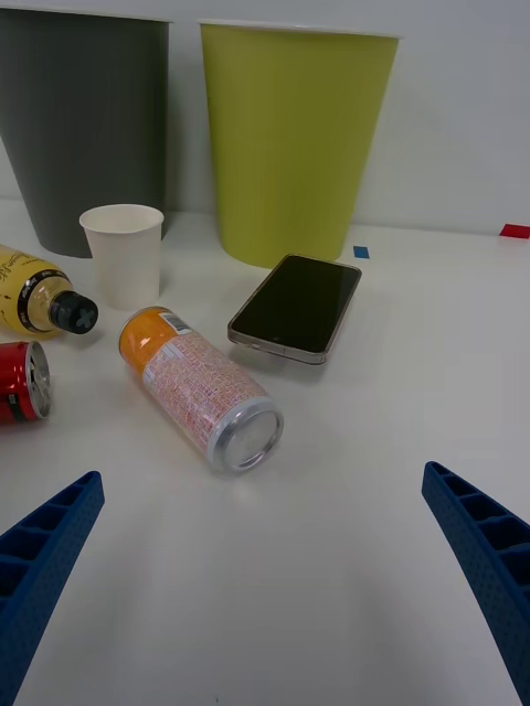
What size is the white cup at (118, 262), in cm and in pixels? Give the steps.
True span ≈ 9.8 cm
Endpoints: (116, 308), (122, 204)
Apparent span = √((122 - 116)² + (308 - 204)²) = 104 px
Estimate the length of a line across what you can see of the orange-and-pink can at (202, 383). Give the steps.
True span ≈ 5.1 cm
Endpoints: (169, 413), (229, 360)
Apparent span = √((229 - 169)² + (413 - 360)²) = 80 px
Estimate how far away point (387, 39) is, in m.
0.375
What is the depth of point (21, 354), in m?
0.280
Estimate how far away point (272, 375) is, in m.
0.349
